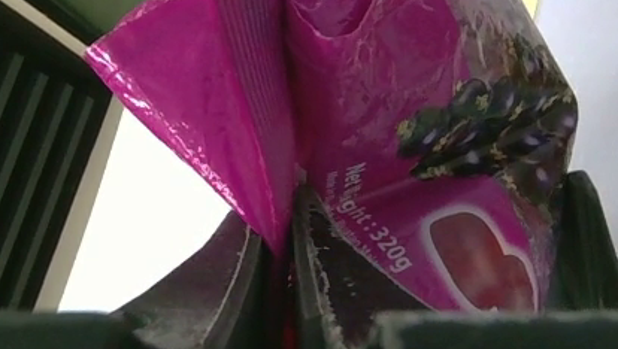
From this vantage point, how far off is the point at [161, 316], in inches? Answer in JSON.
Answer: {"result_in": 3.0}
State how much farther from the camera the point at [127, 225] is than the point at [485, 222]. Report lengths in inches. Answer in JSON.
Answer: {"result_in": 31.9}
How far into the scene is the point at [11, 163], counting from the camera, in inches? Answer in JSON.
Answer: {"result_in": 93.1}
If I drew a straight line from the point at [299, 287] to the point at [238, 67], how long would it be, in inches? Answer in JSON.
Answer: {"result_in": 1.4}
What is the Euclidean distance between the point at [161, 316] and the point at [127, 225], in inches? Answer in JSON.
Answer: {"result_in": 36.6}
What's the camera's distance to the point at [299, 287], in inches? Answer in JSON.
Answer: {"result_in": 3.6}
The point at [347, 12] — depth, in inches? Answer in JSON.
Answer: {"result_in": 4.7}
